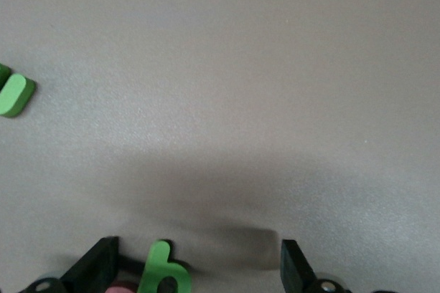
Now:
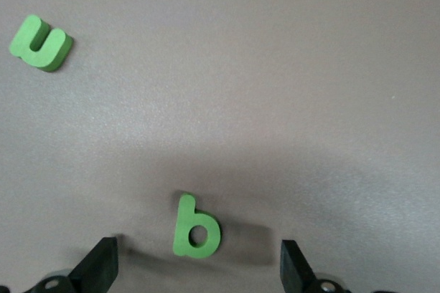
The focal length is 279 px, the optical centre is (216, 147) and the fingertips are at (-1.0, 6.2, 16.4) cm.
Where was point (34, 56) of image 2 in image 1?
out of view
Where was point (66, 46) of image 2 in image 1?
[27, 91]
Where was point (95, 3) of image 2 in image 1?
[60, 45]
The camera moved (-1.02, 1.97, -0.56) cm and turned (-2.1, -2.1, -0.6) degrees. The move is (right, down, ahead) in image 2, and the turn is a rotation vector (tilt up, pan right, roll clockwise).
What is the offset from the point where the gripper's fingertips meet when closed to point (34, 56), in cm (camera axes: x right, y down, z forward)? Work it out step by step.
Same point in image 1: out of view, so can't triangulate
Depth by eye ≈ 14.6 cm
Right of the camera ≈ -9.7 cm
Down from the camera ≈ -4.8 cm
Offset = (right, down, depth) - fingertips = (-9.7, -4.8, 14.6) - (-1.0, 6.2, 16.4) = (-8.7, -11.0, -1.8) cm
Would the fingertips close on that exact spot? no
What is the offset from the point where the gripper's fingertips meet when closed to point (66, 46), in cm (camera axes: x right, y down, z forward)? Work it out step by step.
Same point in image 1: (27, 91)
Lens distortion: small
Corrected for the turn = (27, 91) rotated by (2.1, 2.1, 0.6) degrees = (41, 80)
Parallax in y = 80 - 46 = 34 px
Pixels from centre = 80 - 147 = -67 px
Depth = (focal length × move down - pixels from centre × move ahead) / parallax = (279 × 1.97 - (-67) × (-0.56)) / 34 = (549.63 - 37.52) / 34 = 512.11 / 34 = 15.1 cm
Right of the camera ≈ -8.2 cm
Down from the camera ≈ -5.6 cm
Offset = (right, down, depth) - fingertips = (-8.2, -5.6, 15.1) - (-1.0, 6.2, 16.4) = (-7.2, -11.8, -1.3) cm
Would the fingertips close on that exact spot? no
